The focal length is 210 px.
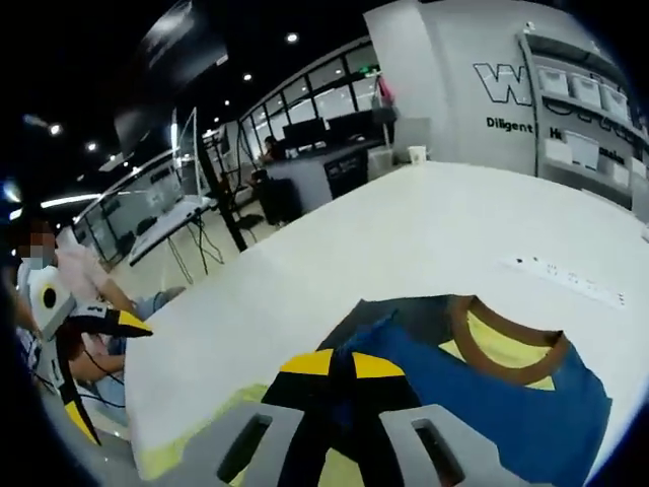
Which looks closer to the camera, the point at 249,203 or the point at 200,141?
the point at 200,141

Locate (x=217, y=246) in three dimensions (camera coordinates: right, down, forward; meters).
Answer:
(-1.603, -0.107, 2.586)

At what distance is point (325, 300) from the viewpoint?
0.270 metres

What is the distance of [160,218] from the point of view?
0.556 meters

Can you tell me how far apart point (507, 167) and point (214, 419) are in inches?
104.36

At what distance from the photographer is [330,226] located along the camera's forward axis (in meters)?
0.451

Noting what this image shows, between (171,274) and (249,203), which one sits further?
(249,203)

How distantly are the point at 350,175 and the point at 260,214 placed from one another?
175.4 centimetres

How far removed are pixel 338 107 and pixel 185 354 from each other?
13.585 feet

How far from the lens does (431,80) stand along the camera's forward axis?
4.835ft

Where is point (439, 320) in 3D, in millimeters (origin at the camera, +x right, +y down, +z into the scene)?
(104, 67, 192)

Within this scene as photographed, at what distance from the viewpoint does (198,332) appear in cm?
26.2

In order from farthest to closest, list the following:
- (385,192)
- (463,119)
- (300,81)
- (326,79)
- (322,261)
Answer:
(300,81) > (326,79) > (463,119) > (385,192) > (322,261)

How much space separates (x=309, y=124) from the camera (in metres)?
2.372

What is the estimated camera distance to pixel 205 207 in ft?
1.443

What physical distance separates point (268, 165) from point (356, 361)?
2.802 meters

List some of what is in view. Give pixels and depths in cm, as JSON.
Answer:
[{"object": "counter", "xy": [406, 233], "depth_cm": 36.1}]

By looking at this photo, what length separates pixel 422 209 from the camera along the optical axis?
0.429 metres
